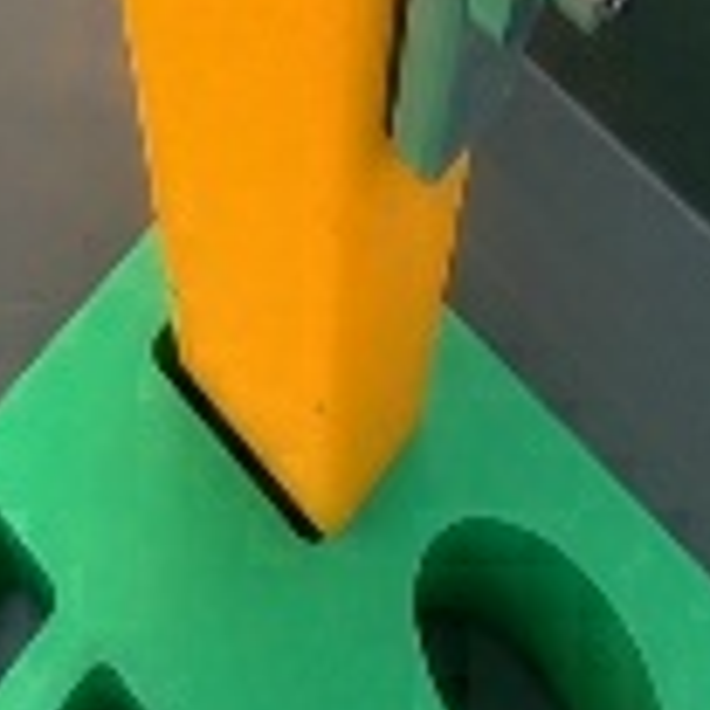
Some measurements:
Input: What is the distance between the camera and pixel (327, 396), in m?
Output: 0.183
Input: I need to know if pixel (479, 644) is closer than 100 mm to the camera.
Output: No
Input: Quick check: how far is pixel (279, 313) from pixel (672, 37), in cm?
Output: 18.1
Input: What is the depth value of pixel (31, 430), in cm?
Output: 23.4
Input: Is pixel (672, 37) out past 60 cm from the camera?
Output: No
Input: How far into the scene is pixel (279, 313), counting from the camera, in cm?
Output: 17.5
